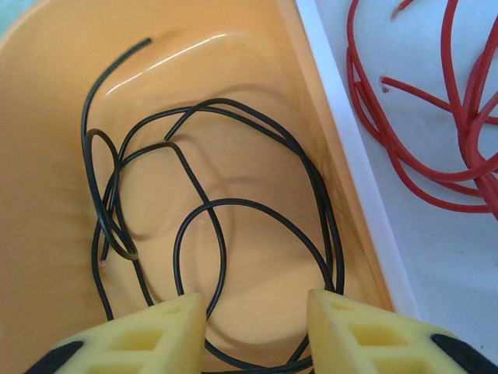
> For alignment with the white bin at x=459, y=258, is a left correction of the hand required? (Y/N)
N
> How far forward of the tool tip is the white bin at x=459, y=258, along the tool axis (metres)? Roughly is fine. Number only.
0.04
